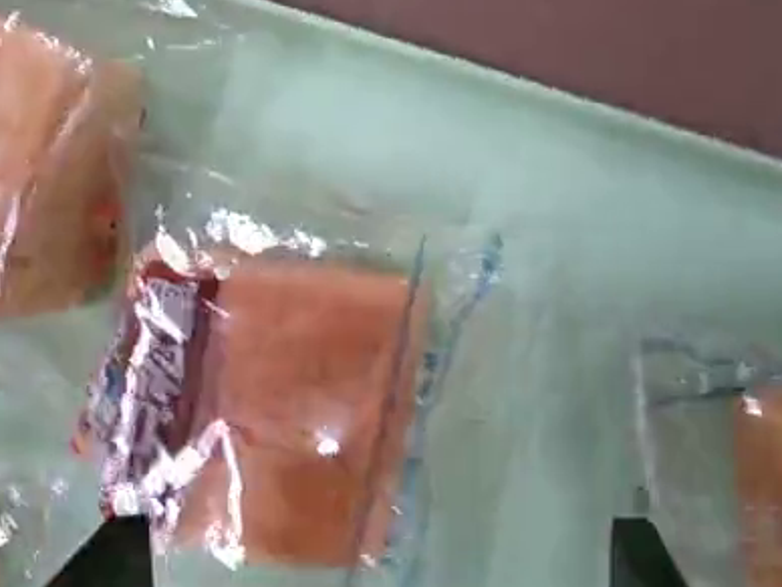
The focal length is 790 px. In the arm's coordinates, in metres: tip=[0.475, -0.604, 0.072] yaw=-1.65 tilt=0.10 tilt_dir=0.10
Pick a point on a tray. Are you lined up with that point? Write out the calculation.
Tray: at (631, 218)
Spot straight below the gripper: (397, 480)
Error right in the image ~ 0.064 m
Error up in the image ~ 0.065 m
Image right, in the arm's axes = (cos(yaw), sin(yaw)) = (cos(-1.65), sin(-1.65)) = (-0.079, -0.997)
Image up, in the arm's axes = (-sin(yaw), cos(yaw)) = (0.997, -0.079)
Move = error right * image right + error up * image up = 0.064 * (-0.079, -0.997) + 0.065 * (0.997, -0.079) = (0.060, -0.069) m
Goal = tip + move = (0.475, -0.604) + (0.060, -0.069) = (0.535, -0.673) m
Length of the move = sqrt(0.060**2 + (-0.069)**2) = 0.091 m
Lined up (within 0.02 m)? 0.091 >= 0.02, so no
